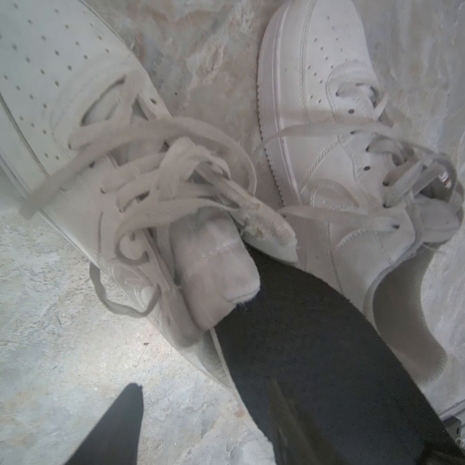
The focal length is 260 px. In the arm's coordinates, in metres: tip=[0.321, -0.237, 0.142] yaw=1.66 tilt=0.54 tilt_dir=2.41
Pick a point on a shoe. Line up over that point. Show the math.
Shoe: at (373, 200)
Going straight down, the gripper lands at: (144, 293)
Error right in the picture ≈ 0.122 m
Error up in the picture ≈ 0.066 m
Picture right, in the arm's axes = (cos(yaw), sin(yaw)) = (cos(1.66), sin(1.66)) = (-0.089, 0.996)
Picture up, in the arm's axes = (-sin(yaw), cos(yaw)) = (-0.996, -0.089)
Move = error right * picture right + error up * picture up = 0.122 * (-0.089, 0.996) + 0.066 * (-0.996, -0.089) = (-0.077, 0.116) m
Target = tip + move = (0.321, -0.237) + (-0.077, 0.116) = (0.244, -0.121) m
Length of the move = sqrt((-0.077)^2 + 0.116^2) = 0.139 m
Lined up already (within 0.02 m)? 0.139 >= 0.02, so no
